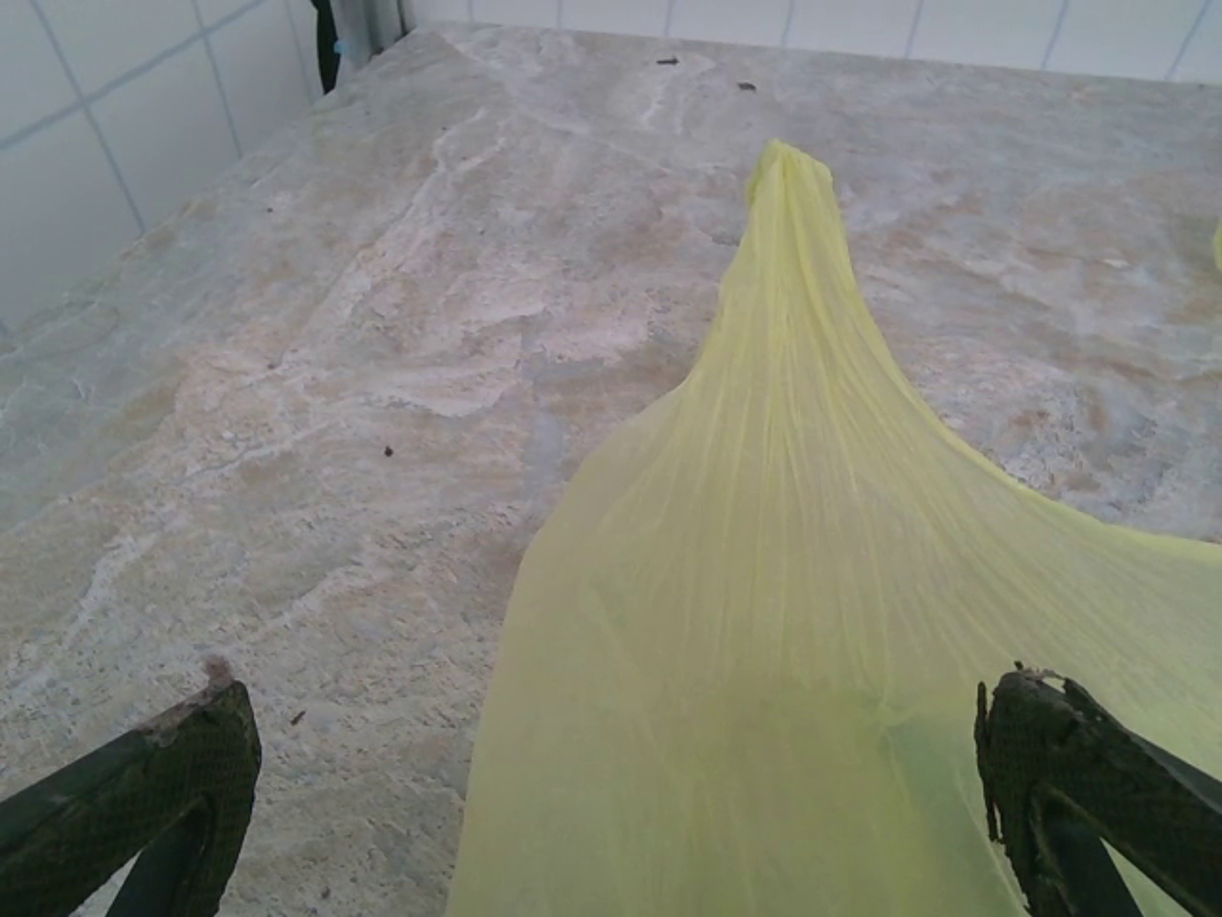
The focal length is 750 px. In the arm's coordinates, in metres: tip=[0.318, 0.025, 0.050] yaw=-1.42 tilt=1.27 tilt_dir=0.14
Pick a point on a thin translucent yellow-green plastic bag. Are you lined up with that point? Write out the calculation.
Thin translucent yellow-green plastic bag: at (774, 587)
Where the gripper would land if it went straight down: (611, 845)
Gap right in the image ~ 0.035 m
Gap up in the image ~ 0.053 m
Image right, in the arm's axes = (cos(yaw), sin(yaw)) = (cos(-1.42), sin(-1.42)) = (0.150, -0.989)
Image up, in the arm's axes = (-sin(yaw), cos(yaw)) = (0.989, 0.150)
Move = gap right * image right + gap up * image up = 0.035 * (0.150, -0.989) + 0.053 * (0.989, 0.150) = (0.058, -0.027) m
Goal = tip + move = (0.318, 0.025) + (0.058, -0.027) = (0.376, -0.002) m
Length of the move = sqrt(0.058**2 + (-0.027)**2) = 0.064 m
Lined up (within 0.02 m)? 0.064 >= 0.02, so no
